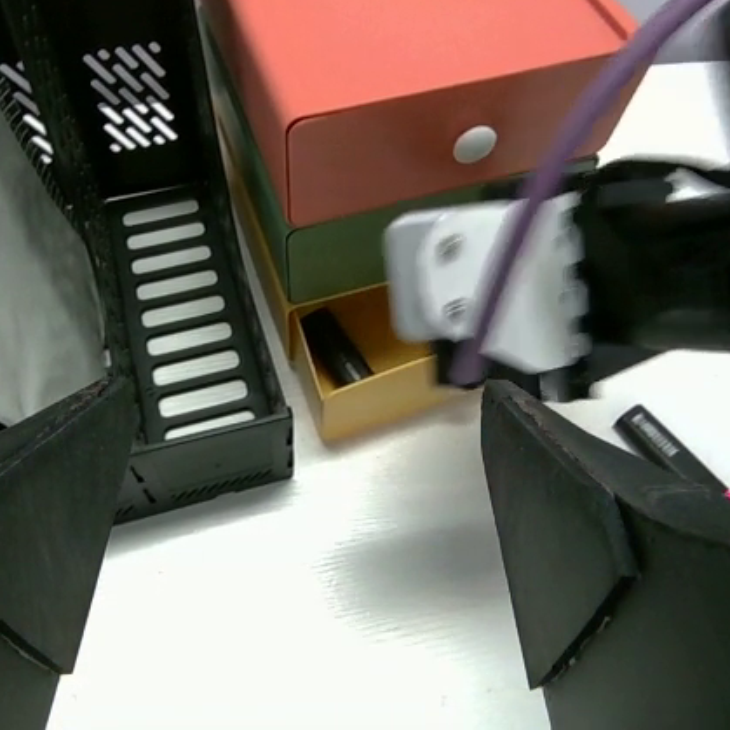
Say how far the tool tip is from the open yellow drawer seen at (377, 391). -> The fingertips are 25.8 cm from the open yellow drawer seen at (377, 391).
